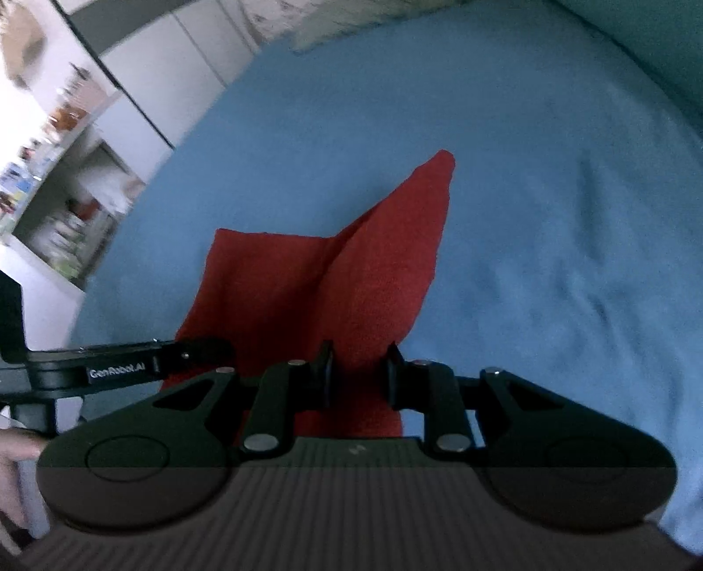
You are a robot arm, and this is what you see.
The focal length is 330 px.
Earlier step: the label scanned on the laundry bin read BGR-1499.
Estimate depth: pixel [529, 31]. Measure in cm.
49.9
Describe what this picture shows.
A black gripper holds up a piece of fabric above a blue-covered surface, with another gripper arm at the left and cluttered shelves in the background.
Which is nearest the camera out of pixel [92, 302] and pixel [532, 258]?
pixel [532, 258]
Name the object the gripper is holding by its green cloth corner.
The cloth is red, not green.
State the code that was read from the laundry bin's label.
The laundry bin's label read BGR-1499.
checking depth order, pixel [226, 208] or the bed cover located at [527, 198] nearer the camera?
bed cover located at [527, 198]
